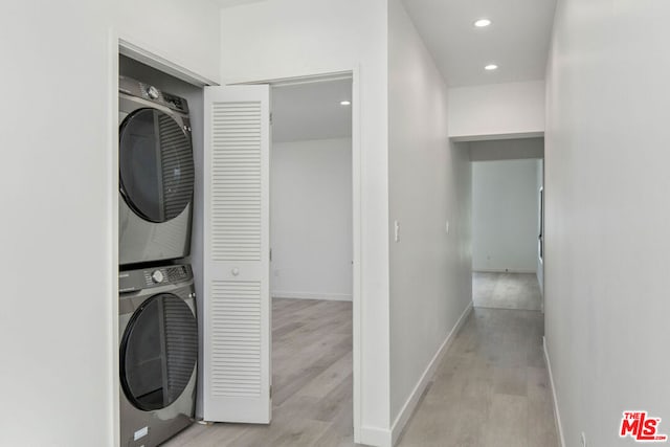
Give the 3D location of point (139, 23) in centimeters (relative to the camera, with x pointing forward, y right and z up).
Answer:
(239, -96, 99)

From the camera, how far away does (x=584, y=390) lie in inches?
73.4

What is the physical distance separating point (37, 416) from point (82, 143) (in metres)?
1.10

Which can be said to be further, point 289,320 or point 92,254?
point 289,320

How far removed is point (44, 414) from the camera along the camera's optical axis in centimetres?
190

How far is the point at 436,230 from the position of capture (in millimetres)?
4340

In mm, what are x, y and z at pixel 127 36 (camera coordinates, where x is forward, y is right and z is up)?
(2295, -986, 889)

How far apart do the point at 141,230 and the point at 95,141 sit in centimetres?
59

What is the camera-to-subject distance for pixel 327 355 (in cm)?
466

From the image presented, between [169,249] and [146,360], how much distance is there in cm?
62

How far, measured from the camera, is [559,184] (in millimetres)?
3027

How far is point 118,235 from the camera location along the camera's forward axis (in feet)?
7.66

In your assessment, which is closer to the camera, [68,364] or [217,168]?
[68,364]

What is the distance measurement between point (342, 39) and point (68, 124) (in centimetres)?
157

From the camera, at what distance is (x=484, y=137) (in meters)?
5.14

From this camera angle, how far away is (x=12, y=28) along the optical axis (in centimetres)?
178

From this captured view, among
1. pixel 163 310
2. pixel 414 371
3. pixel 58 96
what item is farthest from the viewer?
pixel 414 371

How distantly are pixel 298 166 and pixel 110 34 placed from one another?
19.9 feet

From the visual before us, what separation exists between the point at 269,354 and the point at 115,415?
100cm

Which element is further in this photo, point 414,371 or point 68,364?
point 414,371

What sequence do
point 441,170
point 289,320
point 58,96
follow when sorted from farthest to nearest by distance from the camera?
point 289,320, point 441,170, point 58,96

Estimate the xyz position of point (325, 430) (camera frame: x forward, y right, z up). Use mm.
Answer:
(2941, -60, -1260)

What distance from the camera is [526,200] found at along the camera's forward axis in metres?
12.4
